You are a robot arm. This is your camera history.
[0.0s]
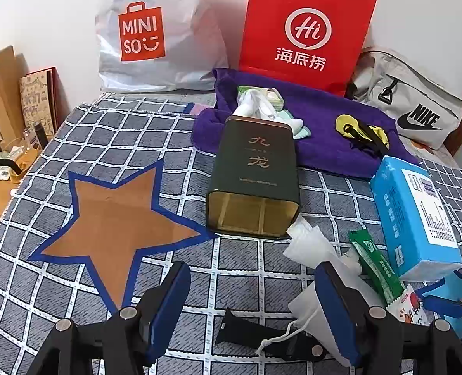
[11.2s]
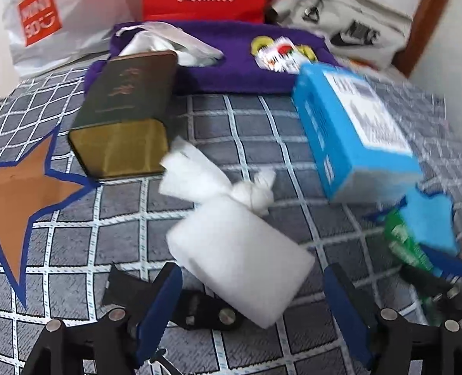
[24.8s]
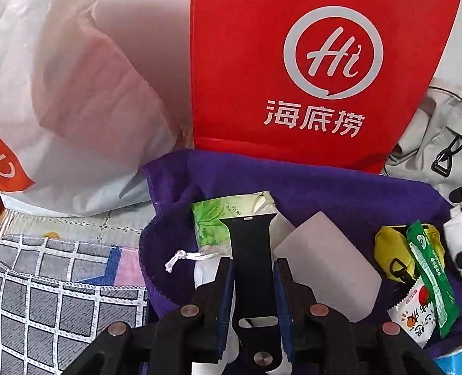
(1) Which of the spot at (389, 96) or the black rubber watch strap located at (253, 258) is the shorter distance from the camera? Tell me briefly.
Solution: It looks like the black rubber watch strap located at (253, 258) is nearer.
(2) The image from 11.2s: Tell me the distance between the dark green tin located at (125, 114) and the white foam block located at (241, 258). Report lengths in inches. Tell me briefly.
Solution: 4.8 inches or so.
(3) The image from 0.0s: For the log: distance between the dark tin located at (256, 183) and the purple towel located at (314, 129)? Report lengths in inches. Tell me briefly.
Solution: roughly 9.3 inches
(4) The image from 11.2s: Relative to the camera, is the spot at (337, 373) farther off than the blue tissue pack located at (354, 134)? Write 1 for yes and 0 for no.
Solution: 0
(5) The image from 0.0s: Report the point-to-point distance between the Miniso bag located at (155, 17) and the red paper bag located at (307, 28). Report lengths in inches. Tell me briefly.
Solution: The distance is about 10.1 inches.
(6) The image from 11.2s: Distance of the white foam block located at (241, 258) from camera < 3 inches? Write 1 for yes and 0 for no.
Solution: 0
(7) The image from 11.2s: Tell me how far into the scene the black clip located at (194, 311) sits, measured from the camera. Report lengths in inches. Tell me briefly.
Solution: Approximately 5.3 inches.
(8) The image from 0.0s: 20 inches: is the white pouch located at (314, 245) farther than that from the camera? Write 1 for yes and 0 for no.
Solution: 0
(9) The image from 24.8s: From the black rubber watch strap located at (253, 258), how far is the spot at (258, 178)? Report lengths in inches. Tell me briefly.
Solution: I get 4.9 inches.
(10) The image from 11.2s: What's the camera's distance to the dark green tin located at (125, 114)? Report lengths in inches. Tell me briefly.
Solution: It's about 5.8 inches away.
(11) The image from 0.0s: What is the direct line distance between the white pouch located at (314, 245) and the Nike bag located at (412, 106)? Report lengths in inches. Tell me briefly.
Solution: Roughly 17.0 inches in a straight line.
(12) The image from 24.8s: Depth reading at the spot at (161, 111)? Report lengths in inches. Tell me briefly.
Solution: Estimated at 8.4 inches.
